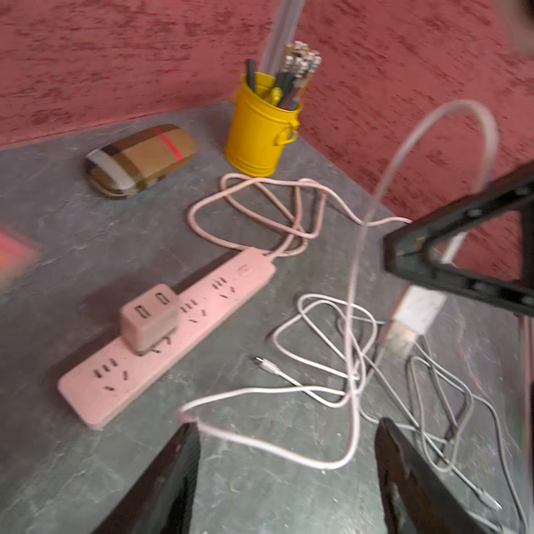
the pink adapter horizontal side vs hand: Left.
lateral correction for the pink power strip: Left by 0.067 m.
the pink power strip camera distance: 0.319 m.
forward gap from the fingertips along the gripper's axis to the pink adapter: 0.124 m.
